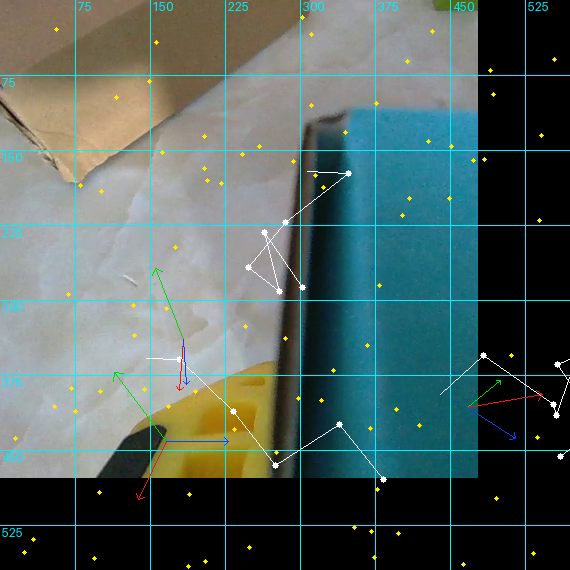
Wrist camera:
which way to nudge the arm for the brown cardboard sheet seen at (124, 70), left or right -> Left.
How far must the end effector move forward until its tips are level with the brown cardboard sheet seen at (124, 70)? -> About 91 mm.
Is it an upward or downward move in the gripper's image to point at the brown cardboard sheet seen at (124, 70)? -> Up.
